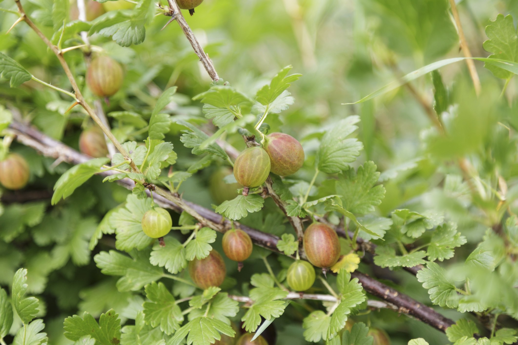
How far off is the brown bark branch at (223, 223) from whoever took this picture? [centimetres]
around 21.6 centimetres
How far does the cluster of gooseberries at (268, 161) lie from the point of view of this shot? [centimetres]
around 18.2 centimetres
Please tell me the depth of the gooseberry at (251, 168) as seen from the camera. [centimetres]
around 18.0 centimetres
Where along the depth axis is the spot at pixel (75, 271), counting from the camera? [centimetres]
around 28.0 centimetres
